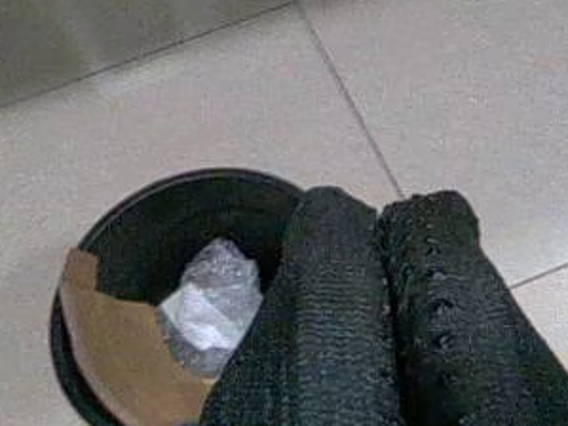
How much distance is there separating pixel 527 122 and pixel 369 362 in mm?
943

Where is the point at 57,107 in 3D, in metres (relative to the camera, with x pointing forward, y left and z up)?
(1.092, 0.319, 0.150)

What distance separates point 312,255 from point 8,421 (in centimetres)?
87.4

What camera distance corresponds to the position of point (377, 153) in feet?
3.156

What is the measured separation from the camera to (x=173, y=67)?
1095mm

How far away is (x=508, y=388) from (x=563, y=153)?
3.014 ft

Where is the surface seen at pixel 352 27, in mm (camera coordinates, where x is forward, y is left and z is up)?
(1078, -97, 264)

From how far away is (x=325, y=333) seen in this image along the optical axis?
0.210ft

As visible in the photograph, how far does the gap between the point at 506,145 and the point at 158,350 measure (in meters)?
0.491

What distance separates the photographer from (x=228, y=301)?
72.9 centimetres

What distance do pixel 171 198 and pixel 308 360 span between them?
0.639m

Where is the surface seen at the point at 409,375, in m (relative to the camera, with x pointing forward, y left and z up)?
(0.065, -0.011, -0.014)

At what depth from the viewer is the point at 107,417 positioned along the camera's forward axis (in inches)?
23.48

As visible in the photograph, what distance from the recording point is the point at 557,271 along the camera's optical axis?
33.30 inches

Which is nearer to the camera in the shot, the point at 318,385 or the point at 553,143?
the point at 318,385

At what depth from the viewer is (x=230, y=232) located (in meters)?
0.739

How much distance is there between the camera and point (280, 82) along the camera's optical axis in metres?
1.047

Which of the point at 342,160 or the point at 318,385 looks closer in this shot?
the point at 318,385

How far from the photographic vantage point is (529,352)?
0.068m
